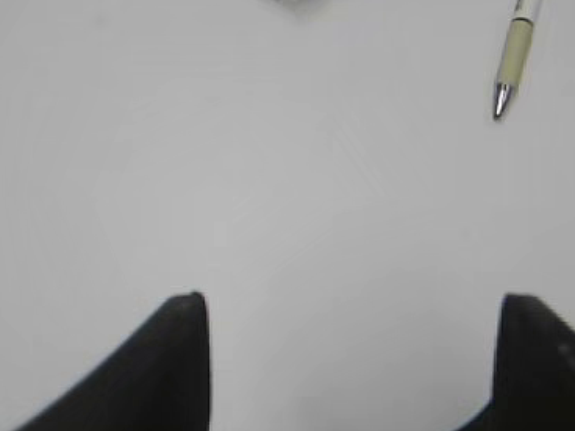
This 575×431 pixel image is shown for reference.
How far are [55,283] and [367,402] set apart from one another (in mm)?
142

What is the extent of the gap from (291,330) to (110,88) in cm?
14.8

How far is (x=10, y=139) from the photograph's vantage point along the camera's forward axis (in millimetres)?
368

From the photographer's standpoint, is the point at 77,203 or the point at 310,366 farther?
the point at 77,203

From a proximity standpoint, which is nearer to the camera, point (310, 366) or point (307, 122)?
point (310, 366)

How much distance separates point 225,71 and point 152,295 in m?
0.115

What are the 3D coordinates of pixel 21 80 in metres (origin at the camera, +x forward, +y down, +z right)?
(0.380, -0.066, -0.129)

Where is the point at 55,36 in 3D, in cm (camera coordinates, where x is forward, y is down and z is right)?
(38.8, -9.0, -11.6)

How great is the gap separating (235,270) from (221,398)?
53mm

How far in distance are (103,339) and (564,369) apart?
0.871 feet

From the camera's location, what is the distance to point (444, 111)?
1.184 ft

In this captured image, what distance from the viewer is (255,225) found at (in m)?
0.346

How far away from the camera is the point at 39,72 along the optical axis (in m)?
0.381

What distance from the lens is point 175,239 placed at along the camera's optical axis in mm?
346

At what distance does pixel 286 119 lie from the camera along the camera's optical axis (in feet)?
1.194

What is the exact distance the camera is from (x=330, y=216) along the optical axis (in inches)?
13.60

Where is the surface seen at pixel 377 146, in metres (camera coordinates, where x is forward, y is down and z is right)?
(0.356, -0.032, 0.042)

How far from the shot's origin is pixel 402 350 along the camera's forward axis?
0.323 meters

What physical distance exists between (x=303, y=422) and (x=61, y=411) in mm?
238

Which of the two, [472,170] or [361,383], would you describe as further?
[472,170]

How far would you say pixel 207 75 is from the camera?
0.375m
